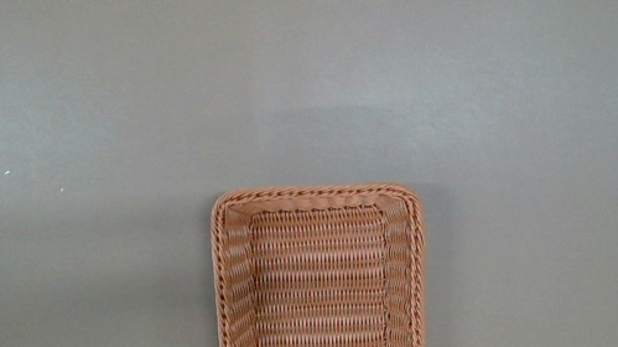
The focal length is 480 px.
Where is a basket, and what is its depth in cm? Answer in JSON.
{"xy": [321, 286], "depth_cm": 61.7}
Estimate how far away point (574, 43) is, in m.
0.591
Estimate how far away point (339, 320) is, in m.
0.623
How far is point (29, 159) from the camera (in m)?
0.602
